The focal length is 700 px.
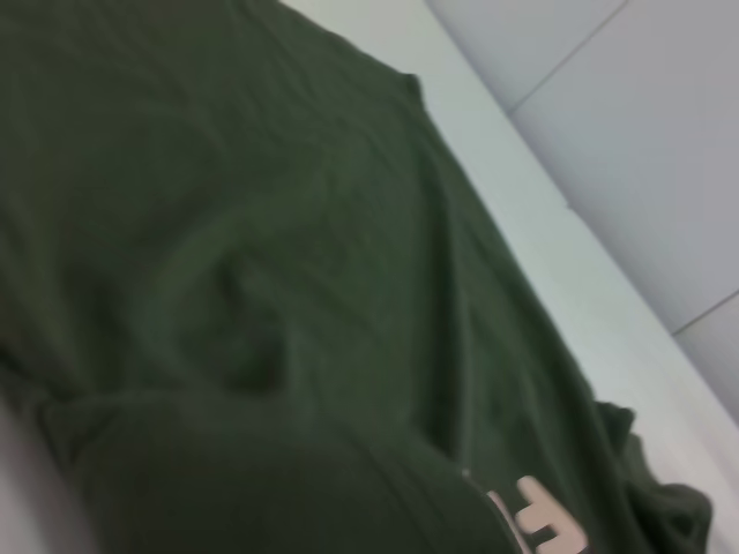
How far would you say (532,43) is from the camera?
103.8 cm

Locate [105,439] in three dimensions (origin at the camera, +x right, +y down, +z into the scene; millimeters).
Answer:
(-80, 49, 221)

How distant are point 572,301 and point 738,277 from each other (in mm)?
318

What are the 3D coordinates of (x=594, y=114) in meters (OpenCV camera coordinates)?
(0.321, -0.232, 0.982)

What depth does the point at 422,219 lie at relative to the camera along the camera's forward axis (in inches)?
21.04

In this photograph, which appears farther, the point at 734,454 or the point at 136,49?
the point at 734,454

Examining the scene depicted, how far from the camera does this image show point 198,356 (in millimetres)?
281

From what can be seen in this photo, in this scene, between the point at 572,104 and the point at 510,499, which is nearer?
the point at 510,499

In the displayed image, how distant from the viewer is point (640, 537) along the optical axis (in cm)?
42.2

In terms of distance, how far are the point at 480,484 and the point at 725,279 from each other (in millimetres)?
657

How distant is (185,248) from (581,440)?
0.942ft

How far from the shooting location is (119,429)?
22.3 cm

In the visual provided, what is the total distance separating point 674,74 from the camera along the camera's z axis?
36.20 inches

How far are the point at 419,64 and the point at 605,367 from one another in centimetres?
44.3

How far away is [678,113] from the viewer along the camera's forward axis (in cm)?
91.5

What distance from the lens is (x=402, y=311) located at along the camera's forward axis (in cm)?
42.3

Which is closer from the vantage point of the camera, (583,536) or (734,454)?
(583,536)
